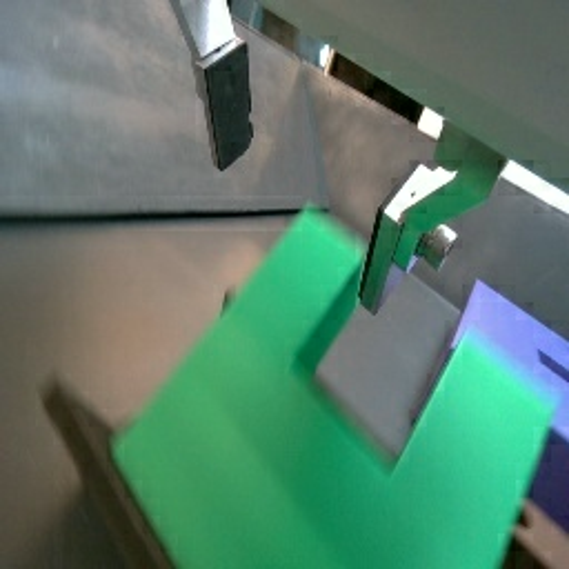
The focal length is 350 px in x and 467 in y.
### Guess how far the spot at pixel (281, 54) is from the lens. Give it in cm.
Maybe 54.8 centimeters.

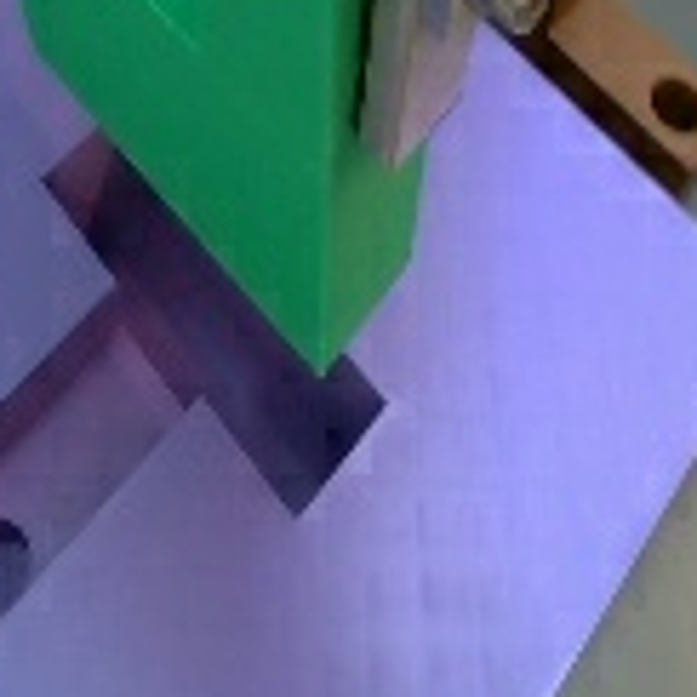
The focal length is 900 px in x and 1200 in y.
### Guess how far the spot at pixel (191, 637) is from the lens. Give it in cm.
Maybe 21.2 centimeters.

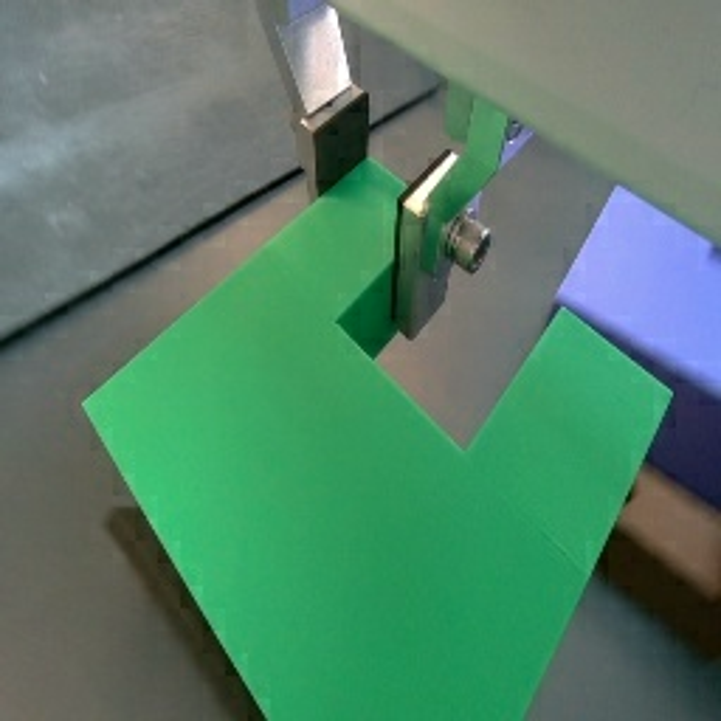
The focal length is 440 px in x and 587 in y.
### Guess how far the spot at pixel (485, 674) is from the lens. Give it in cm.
Maybe 7.9 centimeters.

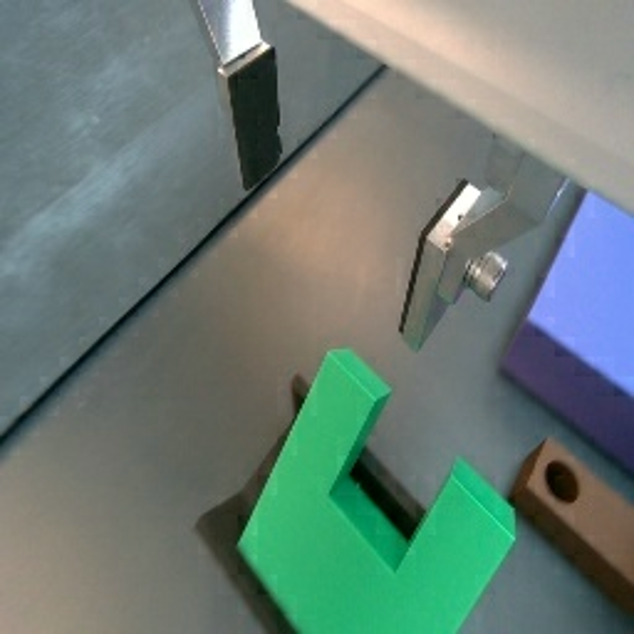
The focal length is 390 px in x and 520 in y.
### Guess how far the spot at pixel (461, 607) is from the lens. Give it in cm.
Maybe 16.2 centimeters.

